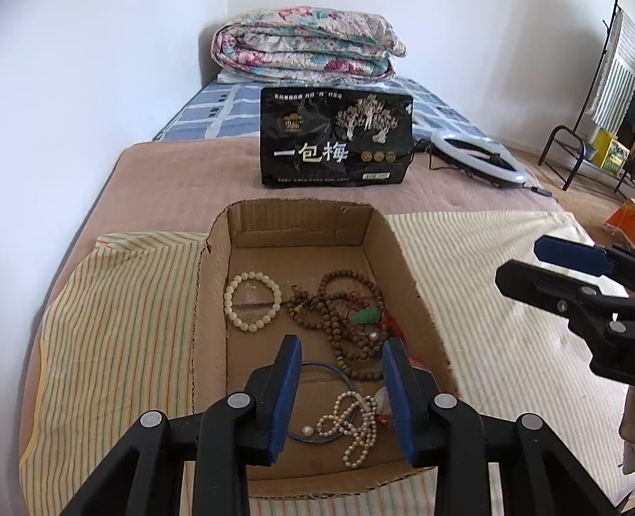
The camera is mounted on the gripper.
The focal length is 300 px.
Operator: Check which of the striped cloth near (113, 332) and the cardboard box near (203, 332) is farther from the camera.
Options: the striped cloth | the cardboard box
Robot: the striped cloth
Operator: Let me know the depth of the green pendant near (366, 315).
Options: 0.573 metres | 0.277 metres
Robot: 0.277 metres
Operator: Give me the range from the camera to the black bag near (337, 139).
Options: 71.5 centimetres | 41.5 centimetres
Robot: 41.5 centimetres
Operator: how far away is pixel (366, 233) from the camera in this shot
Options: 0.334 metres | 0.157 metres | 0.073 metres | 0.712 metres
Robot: 0.334 metres
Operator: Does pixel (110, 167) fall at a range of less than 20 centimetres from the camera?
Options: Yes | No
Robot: No
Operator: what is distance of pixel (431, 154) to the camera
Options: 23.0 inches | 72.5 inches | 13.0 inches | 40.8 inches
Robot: 23.0 inches
